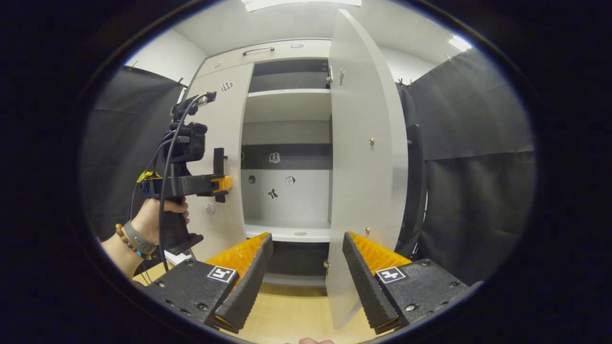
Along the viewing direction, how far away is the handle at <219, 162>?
The camera is 31.1 centimetres from the handle at <219, 162>.
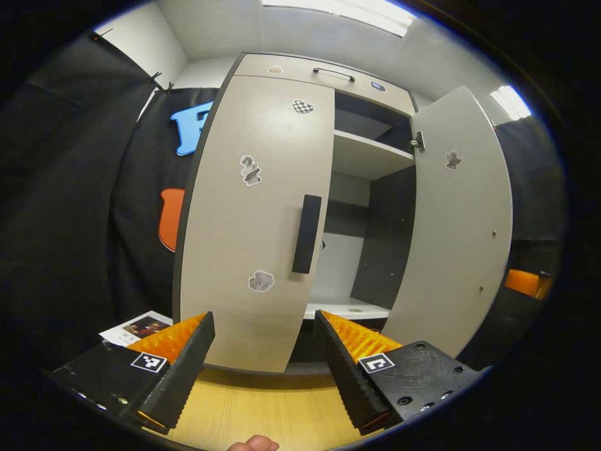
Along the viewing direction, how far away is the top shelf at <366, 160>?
The camera is 49.9 centimetres from the top shelf at <366, 160>.
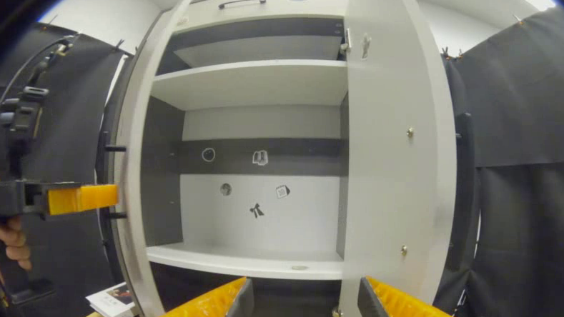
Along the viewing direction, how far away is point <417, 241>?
The camera is 12.2 centimetres from point <417, 241>.
